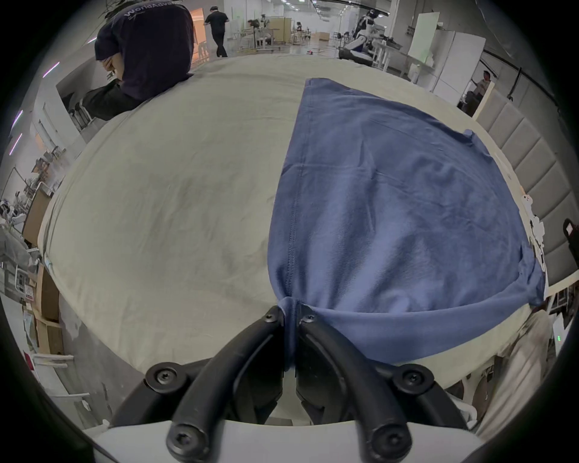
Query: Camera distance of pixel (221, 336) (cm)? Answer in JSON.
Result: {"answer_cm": 10.5}
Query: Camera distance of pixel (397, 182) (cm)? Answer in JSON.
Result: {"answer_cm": 16.5}
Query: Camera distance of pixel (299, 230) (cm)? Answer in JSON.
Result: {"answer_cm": 13.9}
